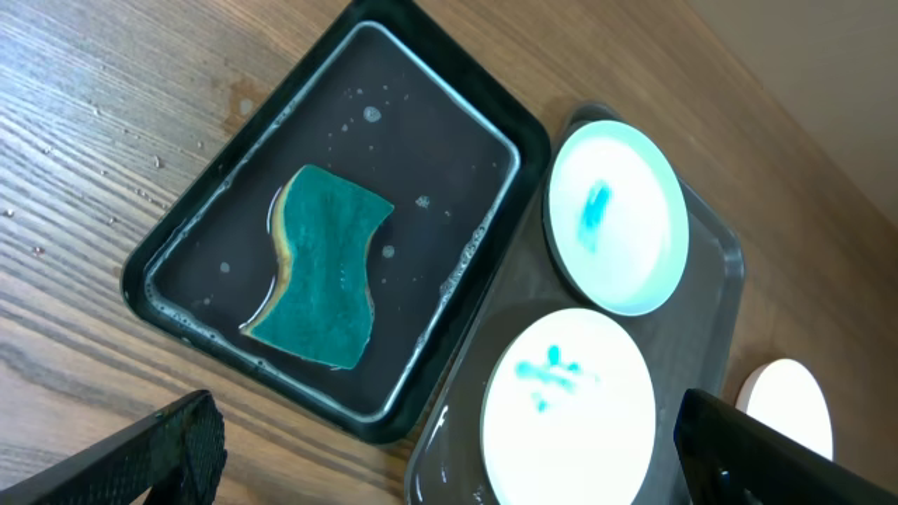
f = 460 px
Relative to my fingertips, how far to the side is the black tray located at (453, 145), in millimeters?
=> right by 3 mm
How far do the arm's fingertips sit from the sponge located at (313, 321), in millimeters?
=> roughly 192 mm
What's the camera's distance to the black tray located at (453, 145), in millimeters?
=> roughly 361 mm
